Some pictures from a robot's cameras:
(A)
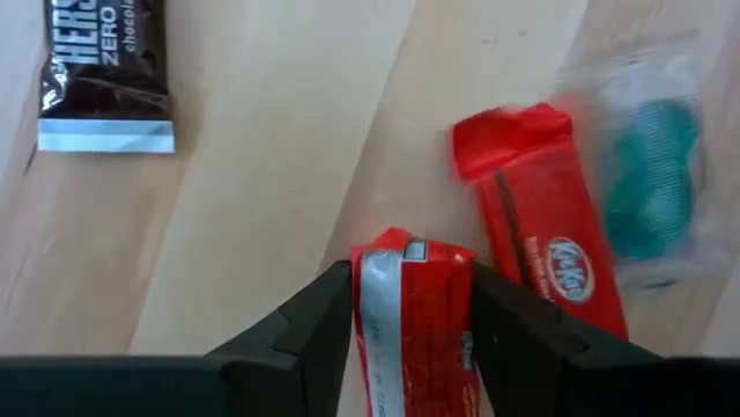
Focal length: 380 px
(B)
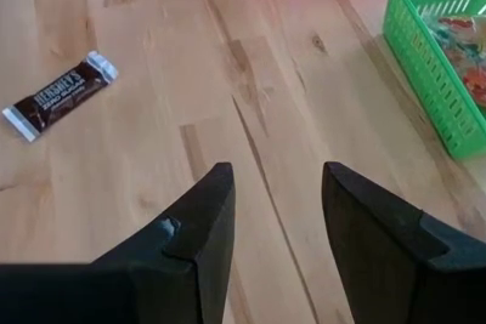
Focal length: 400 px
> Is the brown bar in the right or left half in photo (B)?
left
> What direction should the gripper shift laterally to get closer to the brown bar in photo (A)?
left
